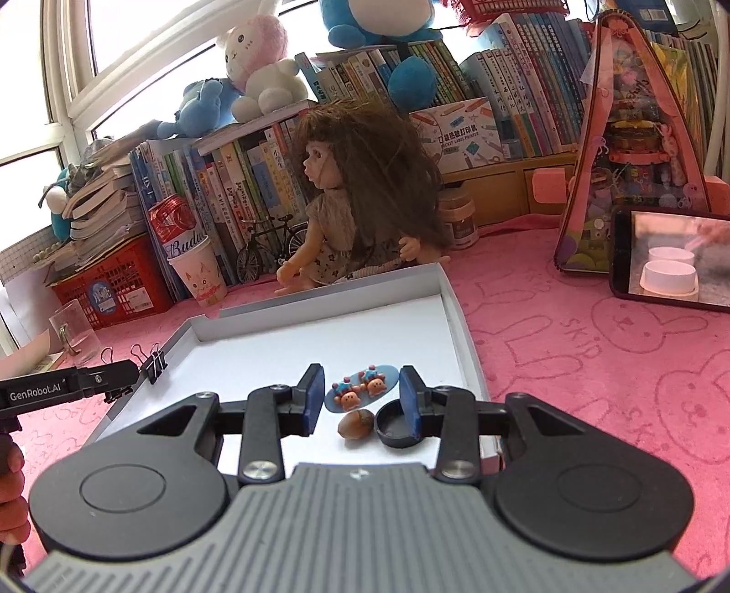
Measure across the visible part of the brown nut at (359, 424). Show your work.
True size ≈ 2.1 cm
Endpoints: (338, 424), (373, 424)
Size in pixels = 373 - 338 = 35 px
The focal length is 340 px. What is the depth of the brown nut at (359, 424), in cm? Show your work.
Distance from the camera = focal length · true size / size in pixels = 340 · 2.1 / 35 = 20.4 cm
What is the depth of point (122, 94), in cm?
59.8
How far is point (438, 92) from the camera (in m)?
0.425
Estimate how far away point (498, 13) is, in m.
0.358
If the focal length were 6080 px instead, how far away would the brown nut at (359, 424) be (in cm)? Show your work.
Distance from the camera = focal length · true size / size in pixels = 6080 · 2.1 / 35 = 364.8 cm
